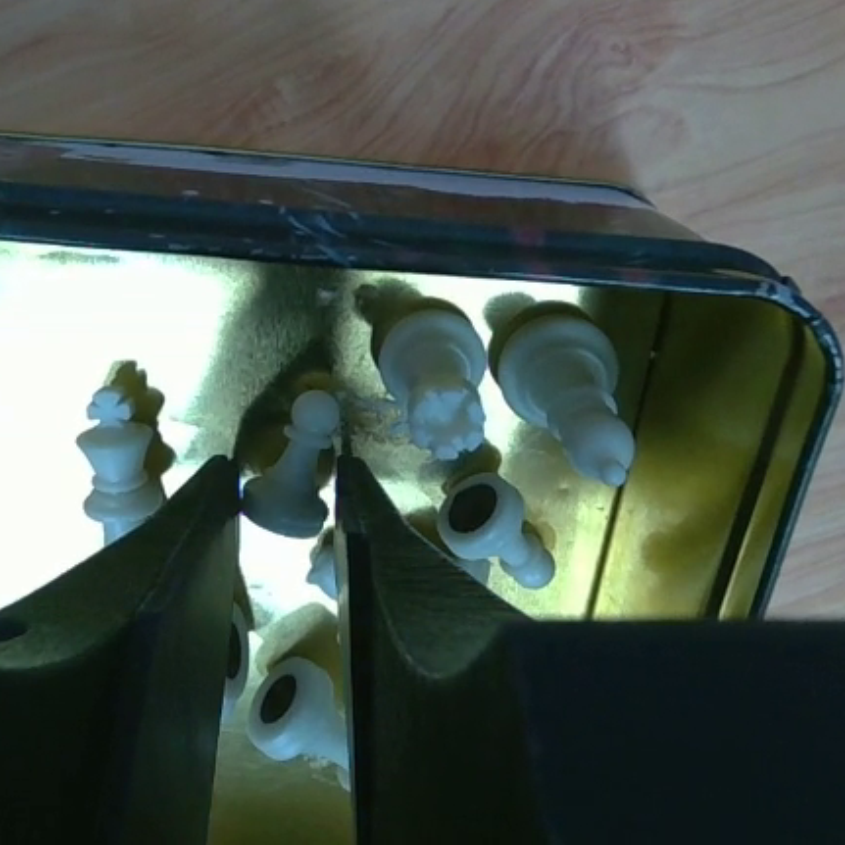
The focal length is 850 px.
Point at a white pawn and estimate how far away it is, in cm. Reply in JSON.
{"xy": [283, 506], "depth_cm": 14.6}
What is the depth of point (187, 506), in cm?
11.5
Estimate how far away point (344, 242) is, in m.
0.094
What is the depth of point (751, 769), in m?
0.030
